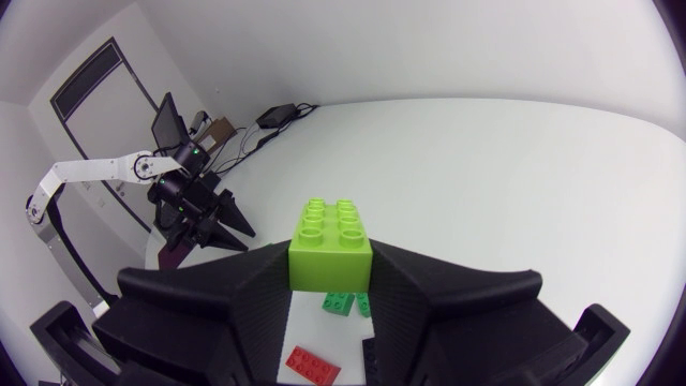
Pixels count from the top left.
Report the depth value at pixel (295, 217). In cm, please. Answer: About 49.6 centimetres from the camera.
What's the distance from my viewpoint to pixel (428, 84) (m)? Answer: 0.586 metres from the camera.
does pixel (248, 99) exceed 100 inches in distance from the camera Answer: No.
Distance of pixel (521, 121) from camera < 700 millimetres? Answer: Yes.
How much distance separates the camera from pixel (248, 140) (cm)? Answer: It's 116.5 centimetres away.
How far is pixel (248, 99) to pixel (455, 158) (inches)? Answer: Best guess: 55.7 inches.
